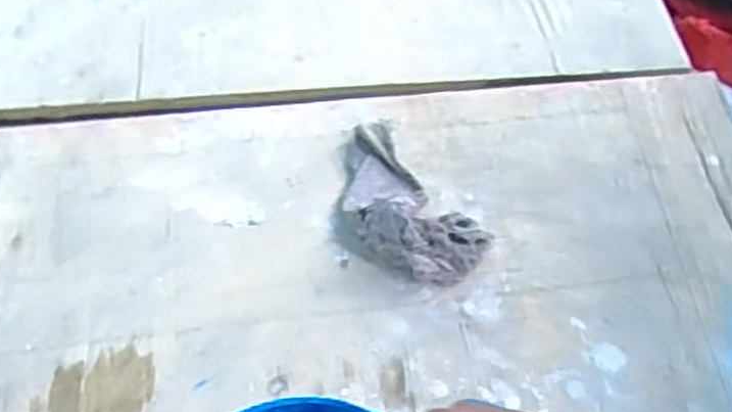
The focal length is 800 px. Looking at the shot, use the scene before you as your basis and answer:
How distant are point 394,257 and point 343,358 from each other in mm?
103

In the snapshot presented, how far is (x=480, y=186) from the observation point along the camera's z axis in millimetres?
791

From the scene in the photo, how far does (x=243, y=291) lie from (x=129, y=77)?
0.280 metres

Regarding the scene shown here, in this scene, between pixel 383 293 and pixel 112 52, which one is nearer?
pixel 383 293

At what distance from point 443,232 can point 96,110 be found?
0.385 m

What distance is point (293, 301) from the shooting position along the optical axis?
716 mm

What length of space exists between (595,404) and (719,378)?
113mm

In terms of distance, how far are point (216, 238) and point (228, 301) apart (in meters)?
0.069

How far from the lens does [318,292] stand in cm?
72.1

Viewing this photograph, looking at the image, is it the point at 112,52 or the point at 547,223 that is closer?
the point at 547,223

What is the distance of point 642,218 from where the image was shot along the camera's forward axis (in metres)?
0.766

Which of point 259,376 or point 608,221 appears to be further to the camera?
point 608,221

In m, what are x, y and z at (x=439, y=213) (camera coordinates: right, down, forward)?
(0.070, 0.008, 0.756)

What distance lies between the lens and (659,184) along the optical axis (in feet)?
2.594

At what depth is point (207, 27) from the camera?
89.6cm

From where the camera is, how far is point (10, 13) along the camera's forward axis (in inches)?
35.26

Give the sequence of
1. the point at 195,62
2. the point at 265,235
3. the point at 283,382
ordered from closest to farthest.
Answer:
the point at 283,382
the point at 265,235
the point at 195,62

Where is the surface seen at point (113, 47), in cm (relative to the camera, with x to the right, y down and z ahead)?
(-26.9, -16.6, 87.1)

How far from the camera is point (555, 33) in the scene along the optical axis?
899 mm

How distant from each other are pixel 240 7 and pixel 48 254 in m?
0.354

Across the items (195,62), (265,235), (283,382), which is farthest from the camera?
(195,62)

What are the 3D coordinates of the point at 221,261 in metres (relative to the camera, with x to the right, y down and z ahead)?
(-0.135, 0.052, 0.738)

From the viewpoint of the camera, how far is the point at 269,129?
830 millimetres
